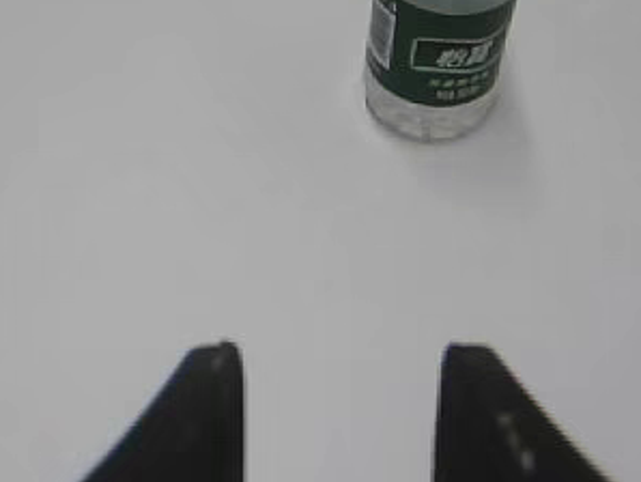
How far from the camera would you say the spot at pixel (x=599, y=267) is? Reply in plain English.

In this image, the depth of the spot at pixel (x=599, y=267) is roughly 41.6 cm.

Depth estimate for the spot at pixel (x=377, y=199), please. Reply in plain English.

The depth of the spot at pixel (x=377, y=199) is 43.3 cm.

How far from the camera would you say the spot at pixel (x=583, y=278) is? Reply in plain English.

From where the picture was taken, the spot at pixel (x=583, y=278) is about 41.3 cm away.

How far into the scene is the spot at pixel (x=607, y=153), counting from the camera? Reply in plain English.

As far as I can tell, the spot at pixel (x=607, y=153) is 45.1 cm from the camera.

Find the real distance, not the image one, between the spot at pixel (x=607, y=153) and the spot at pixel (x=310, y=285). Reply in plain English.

distance from the spot at pixel (x=607, y=153) to the spot at pixel (x=310, y=285) is roughly 14.4 cm

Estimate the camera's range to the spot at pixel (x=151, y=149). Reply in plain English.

The spot at pixel (x=151, y=149) lies at roughly 44.5 cm from the camera.

